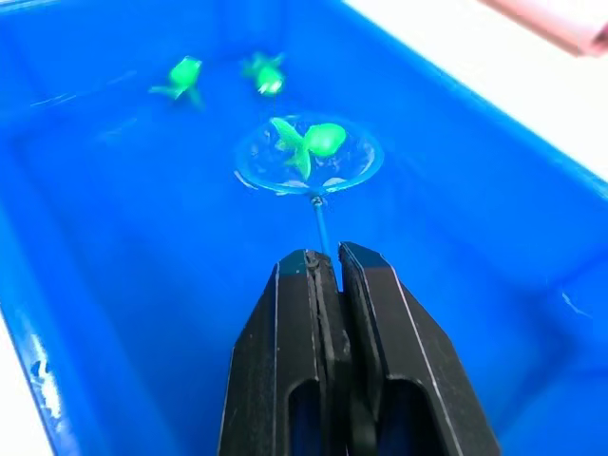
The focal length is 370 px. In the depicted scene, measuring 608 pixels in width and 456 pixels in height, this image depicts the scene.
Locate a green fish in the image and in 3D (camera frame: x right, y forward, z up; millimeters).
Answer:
(307, 142), at (2, 182, 40)

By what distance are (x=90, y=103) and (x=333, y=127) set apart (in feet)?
0.448

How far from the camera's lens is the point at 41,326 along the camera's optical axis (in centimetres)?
10.3

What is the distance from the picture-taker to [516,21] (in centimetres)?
38.5

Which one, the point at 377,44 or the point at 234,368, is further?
the point at 377,44

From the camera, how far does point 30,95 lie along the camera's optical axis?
0.619 ft

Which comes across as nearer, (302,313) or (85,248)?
(302,313)

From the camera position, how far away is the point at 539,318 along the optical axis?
169 mm

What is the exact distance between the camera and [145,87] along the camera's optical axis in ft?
0.724

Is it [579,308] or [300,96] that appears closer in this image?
[579,308]

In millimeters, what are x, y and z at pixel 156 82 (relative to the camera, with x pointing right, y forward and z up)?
(-89, 223, 86)

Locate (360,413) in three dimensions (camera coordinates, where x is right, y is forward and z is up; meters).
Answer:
(0.009, 0.061, -0.031)

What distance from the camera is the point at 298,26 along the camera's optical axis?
0.226 metres

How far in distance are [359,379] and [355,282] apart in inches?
0.68

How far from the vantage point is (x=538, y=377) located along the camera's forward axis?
15.6 centimetres

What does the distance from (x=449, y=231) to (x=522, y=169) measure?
0.157 feet

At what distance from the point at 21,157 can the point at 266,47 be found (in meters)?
0.160

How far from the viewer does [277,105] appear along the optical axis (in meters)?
0.236
